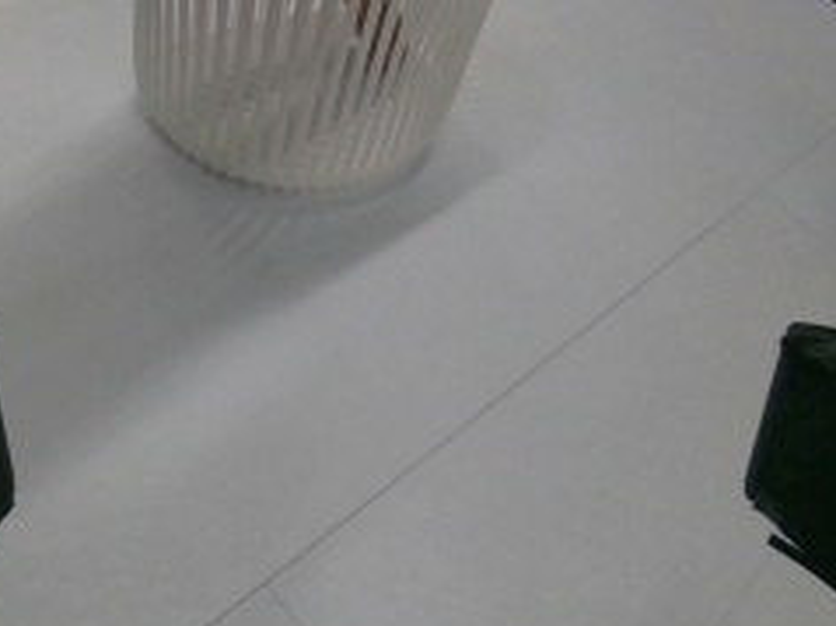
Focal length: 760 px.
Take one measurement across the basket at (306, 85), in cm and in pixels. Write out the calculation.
Actual size ~ 11.4 cm
Opposite edges: (138, 97), (452, 97)
Size in the image = 452 - 138 = 314 px
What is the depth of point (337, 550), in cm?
20.4
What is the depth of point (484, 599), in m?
0.206
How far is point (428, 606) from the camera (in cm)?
20.1
